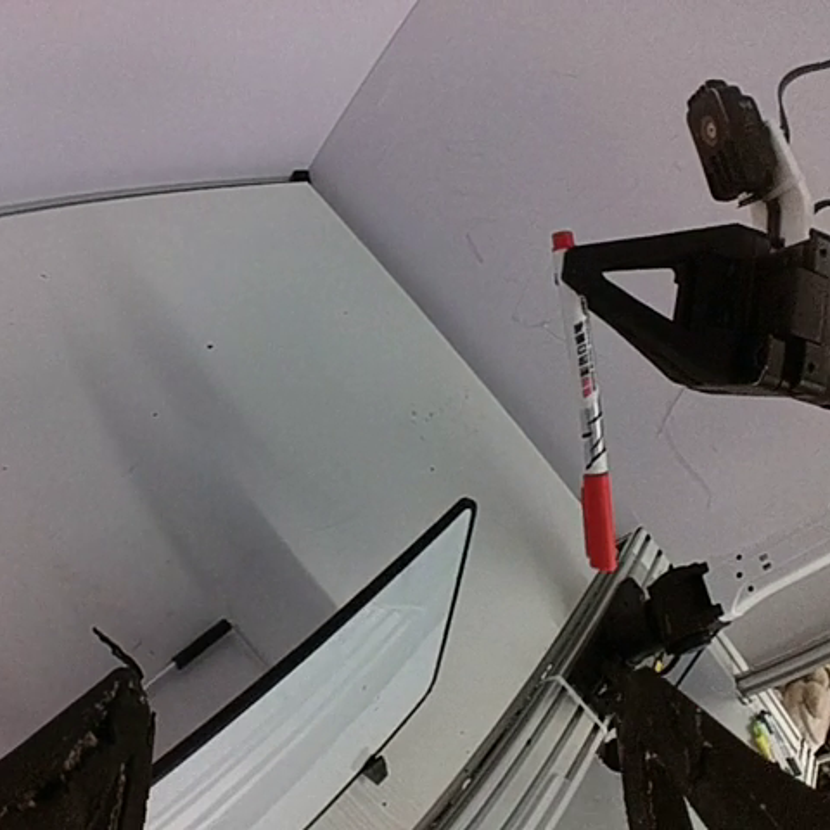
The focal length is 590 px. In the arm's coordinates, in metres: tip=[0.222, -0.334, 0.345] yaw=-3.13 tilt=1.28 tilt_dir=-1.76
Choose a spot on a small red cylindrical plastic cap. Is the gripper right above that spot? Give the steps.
Small red cylindrical plastic cap: at (599, 514)
Where the gripper would land: (179, 772)
Gap right in the image ≈ 0.116 m
Gap up in the image ≈ 0.097 m
Image right, in the arm's axes = (cos(yaw), sin(yaw)) = (cos(-3.13), sin(-3.13)) = (-1.000, -0.012)
Image up, in the arm's axes = (-sin(yaw), cos(yaw)) = (0.012, -1.000)
Move = gap right · image right + gap up · image up = 0.116 · (-1.000, -0.012) + 0.097 · (0.012, -1.000) = (-0.115, -0.098) m
Goal = tip + move = (0.222, -0.334) + (-0.115, -0.098) = (0.107, -0.432) m
Distance to move = √((-0.115)² + (-0.098)²) = 0.151 m
Lined up (within 0.02 m)? 0.151 ≥ 0.02, so no
